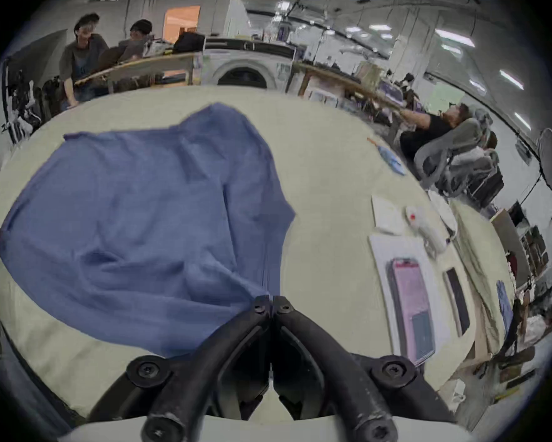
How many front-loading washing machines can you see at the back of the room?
I can see one front-loading washing machine.

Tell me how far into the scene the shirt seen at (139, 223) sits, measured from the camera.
I'd say 171 millimeters.

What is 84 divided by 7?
It's 12.

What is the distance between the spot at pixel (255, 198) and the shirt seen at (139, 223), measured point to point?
approx 155 millimeters

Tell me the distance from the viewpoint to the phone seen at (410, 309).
180 millimeters or so.

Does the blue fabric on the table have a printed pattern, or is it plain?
It looks plain, with just some wrinkles and folds.

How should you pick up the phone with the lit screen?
I should grip it gently by its edges and avoid pressing hard on the screen.

